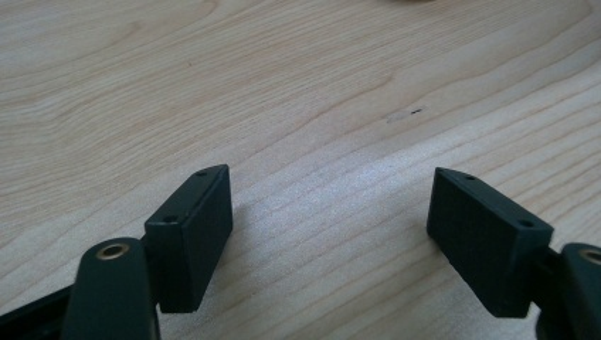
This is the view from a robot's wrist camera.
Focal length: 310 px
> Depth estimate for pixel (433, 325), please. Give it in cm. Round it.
9 cm
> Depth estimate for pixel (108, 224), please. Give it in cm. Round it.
11 cm
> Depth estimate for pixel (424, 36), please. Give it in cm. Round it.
16 cm
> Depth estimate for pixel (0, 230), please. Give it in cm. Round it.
11 cm
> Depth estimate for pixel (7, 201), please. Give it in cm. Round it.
11 cm
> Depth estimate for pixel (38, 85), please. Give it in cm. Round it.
14 cm
